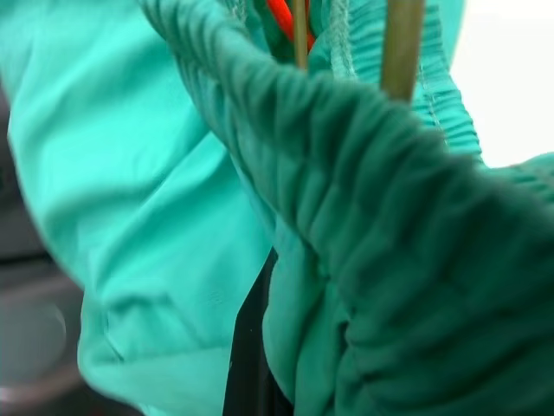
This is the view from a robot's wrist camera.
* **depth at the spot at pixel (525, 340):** 0.055 m
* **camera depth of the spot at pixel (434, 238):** 0.062 m
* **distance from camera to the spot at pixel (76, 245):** 0.121 m
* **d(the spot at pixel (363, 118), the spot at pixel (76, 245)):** 0.108 m
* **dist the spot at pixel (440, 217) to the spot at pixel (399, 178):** 0.010 m
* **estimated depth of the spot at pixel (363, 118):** 0.068 m
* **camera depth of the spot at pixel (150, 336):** 0.107 m
